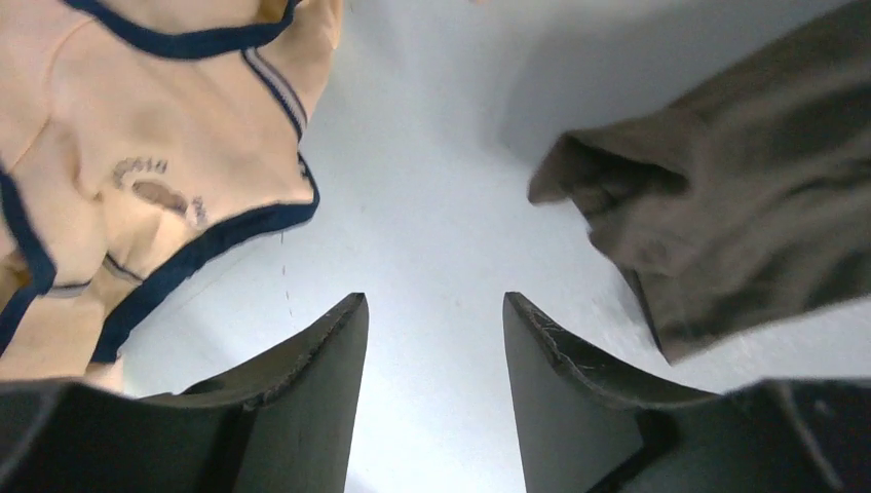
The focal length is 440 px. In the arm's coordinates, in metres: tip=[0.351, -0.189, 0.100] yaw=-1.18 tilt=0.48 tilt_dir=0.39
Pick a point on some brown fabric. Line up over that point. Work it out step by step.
Brown fabric: at (718, 187)
Where the gripper would land: (435, 222)
Error right in the picture ≈ 0.127 m
Error up in the picture ≈ 0.023 m
Picture right, in the arm's axes = (cos(yaw), sin(yaw)) = (cos(-1.18), sin(-1.18)) = (0.381, -0.925)
Picture up, in the arm's axes = (-sin(yaw), cos(yaw)) = (0.925, 0.381)
Move = error right × picture right + error up × picture up = 0.127 × (0.381, -0.925) + 0.023 × (0.925, 0.381) = (0.070, -0.109) m
Target = tip + move = (0.351, -0.189) + (0.070, -0.109) = (0.421, -0.298) m
Distance to move = √(0.070² + (-0.109)²) = 0.130 m
Lined up before the move (within 0.02 m)? 0.130 ≥ 0.02, so no
